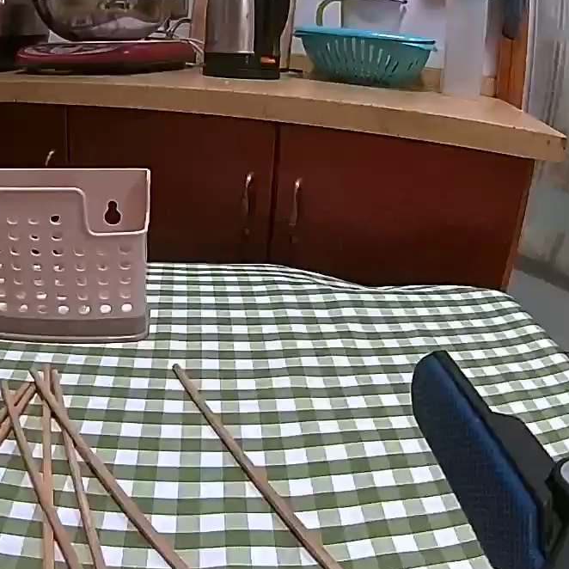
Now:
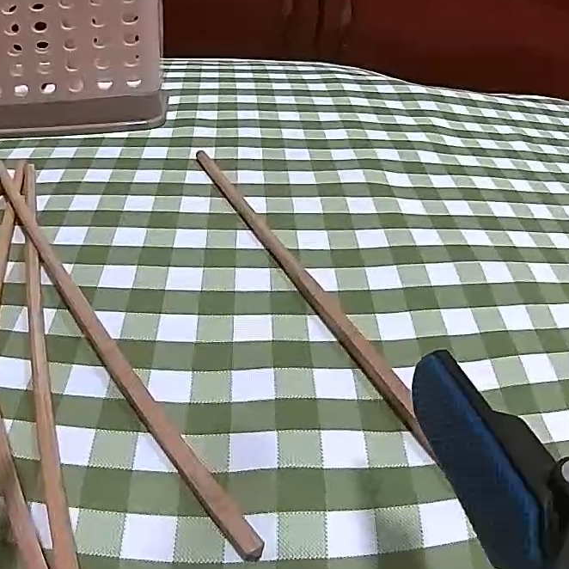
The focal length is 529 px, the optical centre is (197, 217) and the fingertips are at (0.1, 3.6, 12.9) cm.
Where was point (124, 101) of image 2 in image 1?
[119, 322]
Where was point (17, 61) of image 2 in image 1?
[40, 288]
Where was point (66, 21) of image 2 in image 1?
[79, 265]
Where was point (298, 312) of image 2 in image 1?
[240, 480]
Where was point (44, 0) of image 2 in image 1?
[62, 248]
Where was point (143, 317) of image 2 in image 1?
[145, 483]
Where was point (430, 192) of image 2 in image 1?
[337, 391]
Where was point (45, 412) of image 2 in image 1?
[93, 537]
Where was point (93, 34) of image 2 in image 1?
[98, 275]
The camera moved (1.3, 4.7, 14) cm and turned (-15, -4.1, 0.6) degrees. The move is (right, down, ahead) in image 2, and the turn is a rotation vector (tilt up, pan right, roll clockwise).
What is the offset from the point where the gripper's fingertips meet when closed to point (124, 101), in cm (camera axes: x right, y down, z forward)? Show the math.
Match in image 1: (119, 322)
Lens distortion: too large to triangulate
Estimated depth ≈ 34.4 cm
Right of the camera ≈ -4.9 cm
Down from the camera ≈ -7.7 cm
From the fingertips = (right, down, depth) - fingertips = (-4.9, -7.7, 34.4) - (0.1, 3.6, 12.9) = (-5.0, -11.3, 21.5) cm
Between the fingers? no
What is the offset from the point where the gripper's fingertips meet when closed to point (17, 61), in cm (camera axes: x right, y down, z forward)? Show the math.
Match in image 1: (40, 288)
Lens distortion: too large to triangulate
Estimated depth ≈ 32.2 cm
Right of the camera ≈ -11.8 cm
Down from the camera ≈ -10.3 cm
From the fingertips = (right, down, depth) - fingertips = (-11.8, -10.3, 32.2) - (0.1, 3.6, 12.9) = (-11.9, -13.9, 19.3) cm
Between the fingers? no
